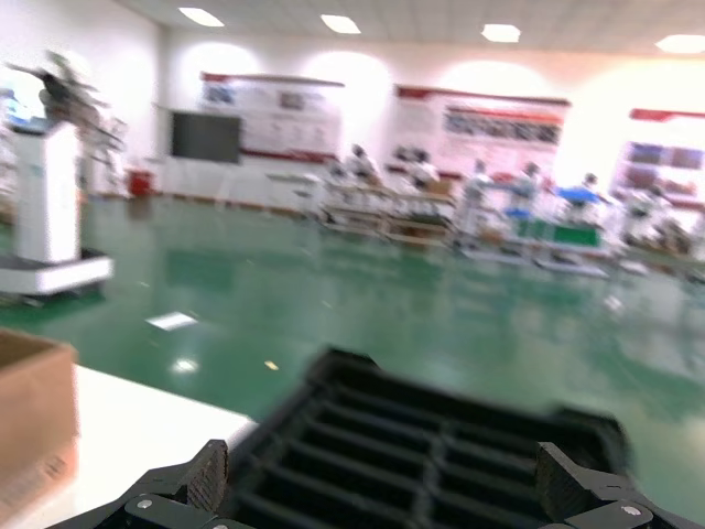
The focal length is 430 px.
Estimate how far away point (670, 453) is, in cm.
201.4
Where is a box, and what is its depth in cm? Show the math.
Location: (38, 402)
Opposite edges: (38, 337), (38, 499)
Size in pixels = 499 − 337 = 162 px
Actual size ≈ 17.2 cm
Depth = focal length × actual size / size in pixels = 430 × 17.2 / 162 = 45.7 cm
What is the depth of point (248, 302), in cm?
329.9
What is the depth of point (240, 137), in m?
6.792
